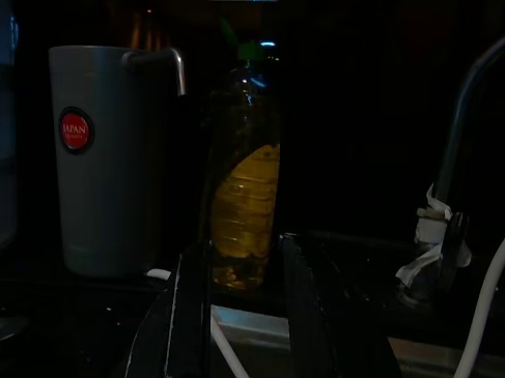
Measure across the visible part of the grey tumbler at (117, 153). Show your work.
Real span ≈ 22.9 cm
Edges: (117, 48), (117, 277)
Span in pixels = 277 - 48 = 229 px
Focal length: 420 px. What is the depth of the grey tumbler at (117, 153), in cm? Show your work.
Distance from the camera = focal length · real span / span in pixels = 420 · 22.9 / 229 = 42.0 cm
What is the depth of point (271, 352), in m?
0.406
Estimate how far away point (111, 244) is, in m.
0.427
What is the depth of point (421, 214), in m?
0.414
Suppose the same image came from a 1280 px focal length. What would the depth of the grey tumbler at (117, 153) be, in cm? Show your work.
Distance from the camera = focal length · real span / span in pixels = 1280 · 22.9 / 229 = 128.0 cm
